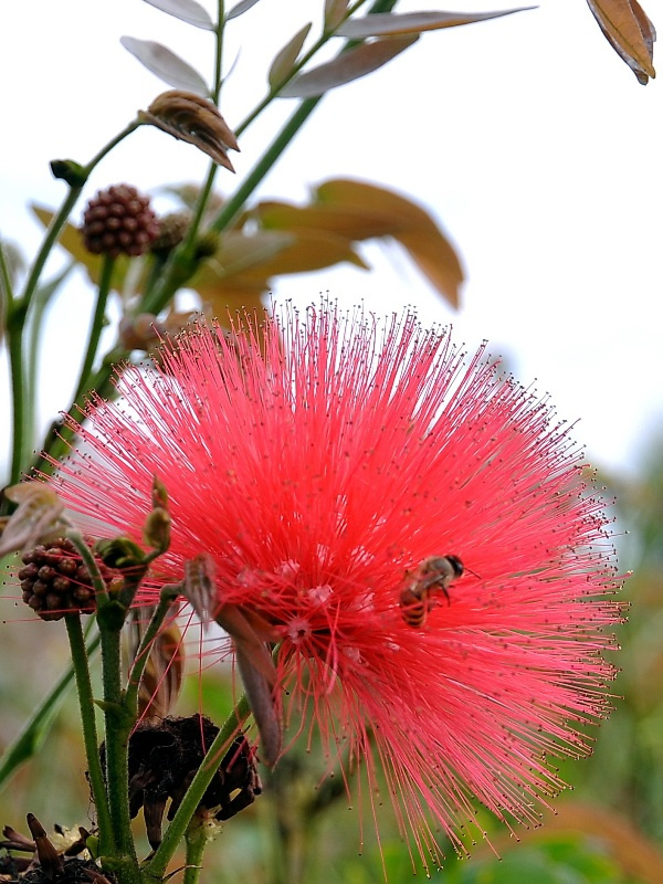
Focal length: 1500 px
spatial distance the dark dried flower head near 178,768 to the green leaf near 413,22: 11 cm
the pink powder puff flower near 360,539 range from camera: 20 cm
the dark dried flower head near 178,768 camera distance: 20 cm
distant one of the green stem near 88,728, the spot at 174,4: The spot at 174,4
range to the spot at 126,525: 20 cm
